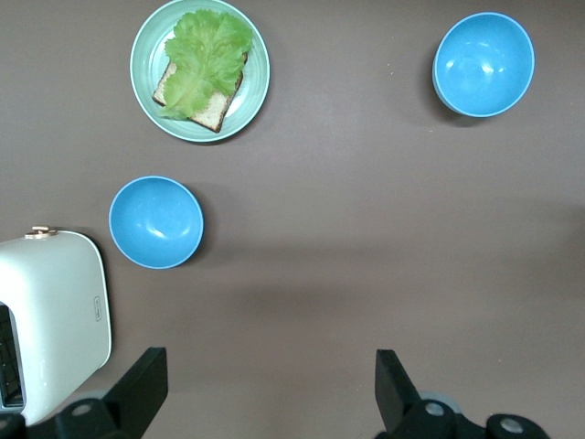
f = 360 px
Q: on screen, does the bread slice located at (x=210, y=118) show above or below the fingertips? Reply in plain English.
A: The bread slice located at (x=210, y=118) appears above the fingertips in the camera image.
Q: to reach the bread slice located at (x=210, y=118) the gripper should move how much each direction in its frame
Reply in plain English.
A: Relative to the gripper's fingertips, the bread slice located at (x=210, y=118) is positioned 113 millimeters to the left, 183 millimeters up and 367 millimeters forward.
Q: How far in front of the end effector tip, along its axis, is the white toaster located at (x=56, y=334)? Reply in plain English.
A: Along the gripper's pointing direction, the white toaster located at (x=56, y=334) lies ahead of the fingertips by 272 millimeters.
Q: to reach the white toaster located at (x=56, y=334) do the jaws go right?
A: No
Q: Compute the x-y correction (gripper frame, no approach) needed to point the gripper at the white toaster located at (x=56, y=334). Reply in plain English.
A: To center the white toaster located at (x=56, y=334) on the tool axis, the gripper moves 293 millimeters to the left and 102 millimeters down.
